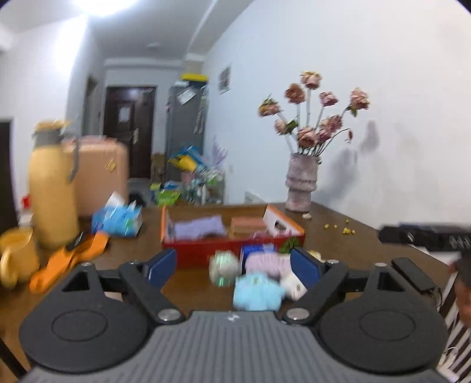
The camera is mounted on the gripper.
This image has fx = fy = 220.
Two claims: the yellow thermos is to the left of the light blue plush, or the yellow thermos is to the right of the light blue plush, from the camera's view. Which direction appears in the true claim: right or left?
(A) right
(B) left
(B) left

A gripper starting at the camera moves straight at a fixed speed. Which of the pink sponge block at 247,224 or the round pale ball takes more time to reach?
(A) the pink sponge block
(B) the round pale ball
(A) the pink sponge block

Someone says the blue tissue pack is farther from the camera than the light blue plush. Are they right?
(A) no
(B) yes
(B) yes

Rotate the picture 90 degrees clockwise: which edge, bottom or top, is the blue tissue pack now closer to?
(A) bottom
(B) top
(B) top

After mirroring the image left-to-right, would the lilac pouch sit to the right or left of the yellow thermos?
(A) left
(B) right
(A) left

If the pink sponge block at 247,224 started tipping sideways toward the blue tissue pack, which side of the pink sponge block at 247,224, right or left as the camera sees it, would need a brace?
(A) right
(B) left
(B) left

